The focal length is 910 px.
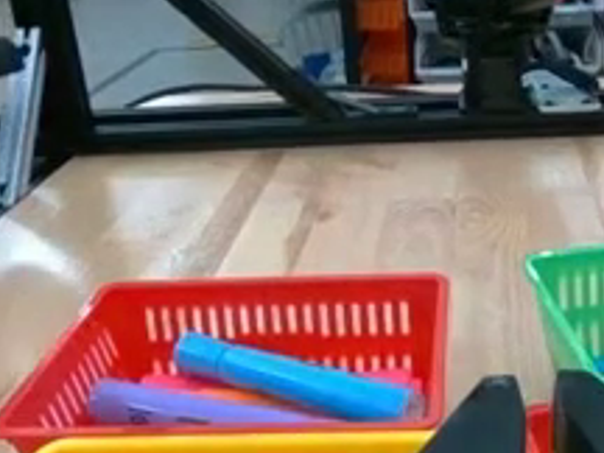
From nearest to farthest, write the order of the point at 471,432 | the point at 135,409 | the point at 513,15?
the point at 471,432 → the point at 135,409 → the point at 513,15

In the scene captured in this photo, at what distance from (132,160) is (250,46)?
136mm

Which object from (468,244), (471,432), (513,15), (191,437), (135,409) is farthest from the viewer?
(513,15)

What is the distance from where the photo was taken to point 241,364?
0.39m

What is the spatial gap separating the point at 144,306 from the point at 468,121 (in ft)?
1.30

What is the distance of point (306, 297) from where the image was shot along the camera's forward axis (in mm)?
405

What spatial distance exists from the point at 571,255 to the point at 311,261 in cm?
19.3

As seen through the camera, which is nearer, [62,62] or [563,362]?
[563,362]

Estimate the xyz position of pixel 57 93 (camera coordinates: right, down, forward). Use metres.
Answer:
(-0.197, -0.108, 0.793)

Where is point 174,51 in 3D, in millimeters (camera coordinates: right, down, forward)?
(-449, -636, 3471)

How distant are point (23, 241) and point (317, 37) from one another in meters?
2.28

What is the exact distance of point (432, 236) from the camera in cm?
57.4

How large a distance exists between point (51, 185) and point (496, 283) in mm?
391

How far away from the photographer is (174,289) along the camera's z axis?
412 millimetres

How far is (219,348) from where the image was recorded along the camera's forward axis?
1.300ft

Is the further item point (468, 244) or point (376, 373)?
point (468, 244)

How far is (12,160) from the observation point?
28.95 inches

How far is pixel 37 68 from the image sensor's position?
774mm

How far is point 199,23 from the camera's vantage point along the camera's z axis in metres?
0.76

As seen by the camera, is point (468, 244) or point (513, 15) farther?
point (513, 15)

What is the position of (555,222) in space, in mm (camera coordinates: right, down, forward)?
(161, -3, 569)

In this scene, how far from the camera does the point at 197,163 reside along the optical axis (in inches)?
29.90

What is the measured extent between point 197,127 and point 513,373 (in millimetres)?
448
